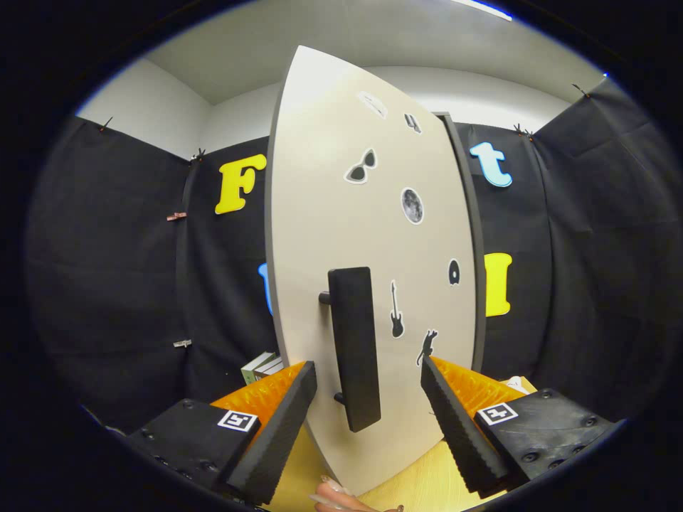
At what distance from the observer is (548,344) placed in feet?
2.526

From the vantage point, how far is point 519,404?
0.188 feet

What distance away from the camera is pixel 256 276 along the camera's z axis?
995mm

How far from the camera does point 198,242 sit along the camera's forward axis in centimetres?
101.1

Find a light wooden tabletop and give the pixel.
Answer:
[416,483]

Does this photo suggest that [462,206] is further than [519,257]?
No

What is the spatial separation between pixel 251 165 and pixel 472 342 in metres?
1.218

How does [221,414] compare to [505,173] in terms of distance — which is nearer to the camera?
[221,414]

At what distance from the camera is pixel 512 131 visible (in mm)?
845

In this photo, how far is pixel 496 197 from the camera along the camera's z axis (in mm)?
889

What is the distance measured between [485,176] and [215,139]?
1612 millimetres

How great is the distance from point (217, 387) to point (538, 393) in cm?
138.3

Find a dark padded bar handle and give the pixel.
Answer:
[356, 348]

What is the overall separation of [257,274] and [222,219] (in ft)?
1.218

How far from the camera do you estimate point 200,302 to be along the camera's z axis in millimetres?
989

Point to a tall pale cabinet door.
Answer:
(345, 178)

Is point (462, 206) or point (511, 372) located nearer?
point (462, 206)

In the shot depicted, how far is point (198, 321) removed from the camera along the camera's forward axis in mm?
975

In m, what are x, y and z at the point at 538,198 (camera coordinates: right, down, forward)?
(0.973, -0.351, 0.831)

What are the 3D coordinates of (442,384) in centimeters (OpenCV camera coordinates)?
(5.5, 8.3, 10.3)
